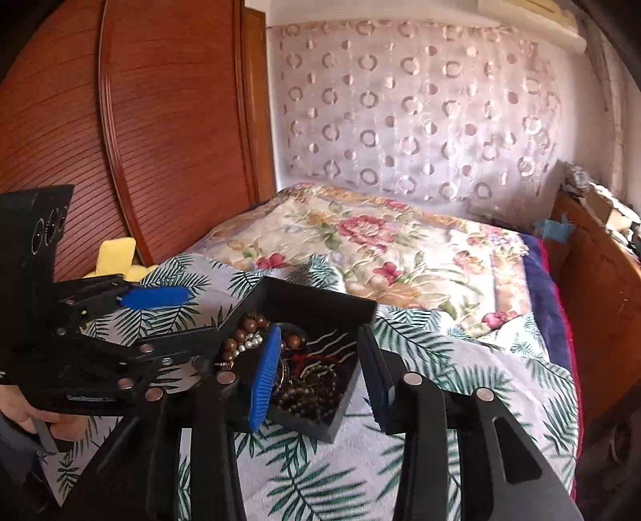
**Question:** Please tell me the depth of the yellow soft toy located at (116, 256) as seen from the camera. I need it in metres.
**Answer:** 0.484 metres

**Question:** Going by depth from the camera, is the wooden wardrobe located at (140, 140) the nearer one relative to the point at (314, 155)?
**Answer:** yes

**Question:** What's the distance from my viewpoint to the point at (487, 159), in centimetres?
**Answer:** 135.9 centimetres

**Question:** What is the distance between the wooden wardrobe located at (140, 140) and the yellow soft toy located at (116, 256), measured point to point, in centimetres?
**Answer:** 47.8 centimetres

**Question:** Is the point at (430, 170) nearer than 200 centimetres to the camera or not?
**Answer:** yes

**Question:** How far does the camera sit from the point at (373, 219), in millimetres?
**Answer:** 1133 millimetres

